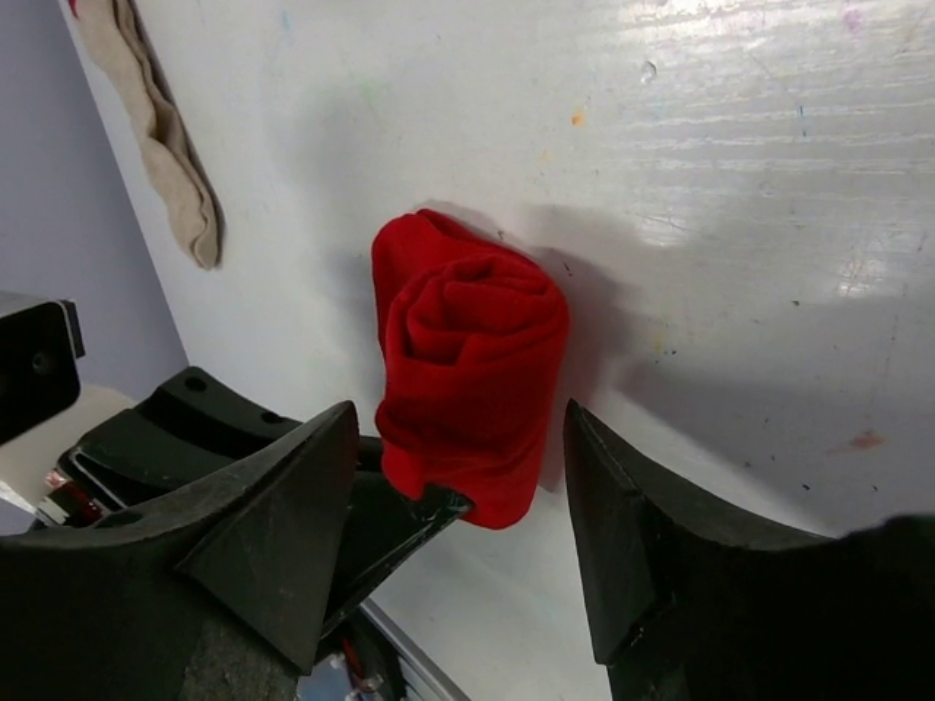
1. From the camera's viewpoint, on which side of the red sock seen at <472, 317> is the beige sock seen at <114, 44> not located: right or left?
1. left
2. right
2. right
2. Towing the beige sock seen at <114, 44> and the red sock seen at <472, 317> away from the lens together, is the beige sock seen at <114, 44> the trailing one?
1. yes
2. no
2. no
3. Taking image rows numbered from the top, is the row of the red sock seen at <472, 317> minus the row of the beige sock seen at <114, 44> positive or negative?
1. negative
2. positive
2. positive
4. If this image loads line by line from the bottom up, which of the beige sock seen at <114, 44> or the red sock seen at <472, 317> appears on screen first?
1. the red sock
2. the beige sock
1. the red sock
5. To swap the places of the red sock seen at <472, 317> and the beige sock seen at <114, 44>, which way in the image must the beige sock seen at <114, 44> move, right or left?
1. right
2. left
1. right
